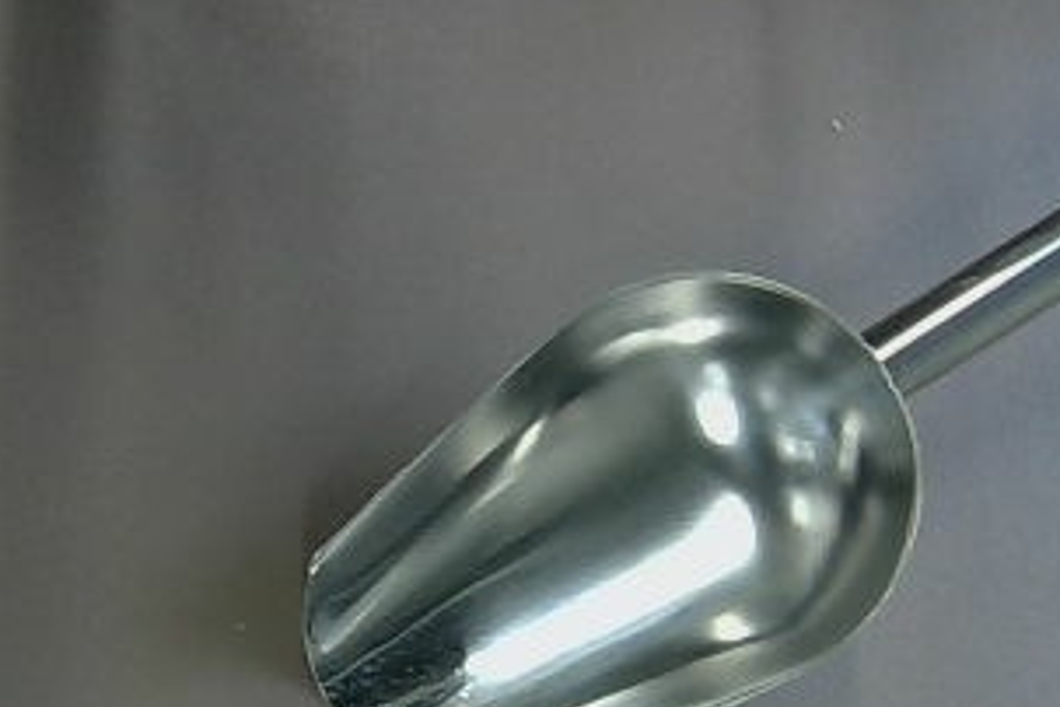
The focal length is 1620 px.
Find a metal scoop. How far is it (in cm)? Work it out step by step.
Position in the image: (652, 572)
Opposite edges: (661, 280), (897, 575)
Span in pixels = √((897 − 661)² + (575 − 280)²) = 378 px
Actual span ≈ 8.7 cm
Distance from the camera = focal length × actual span / span in pixels = 1620 × 8.7 / 378 = 37.3 cm
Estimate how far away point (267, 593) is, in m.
0.403
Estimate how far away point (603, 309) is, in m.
0.377
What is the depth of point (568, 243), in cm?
41.8
